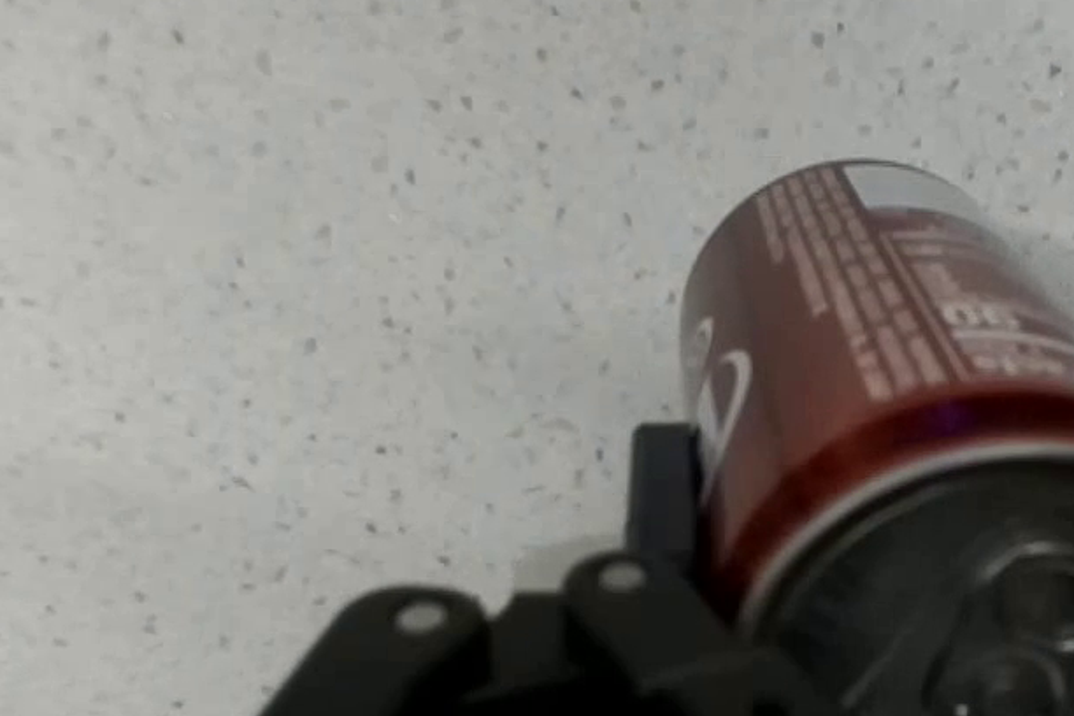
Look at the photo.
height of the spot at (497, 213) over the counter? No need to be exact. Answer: 0 centimetres.
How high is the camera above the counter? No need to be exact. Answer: 25 centimetres.
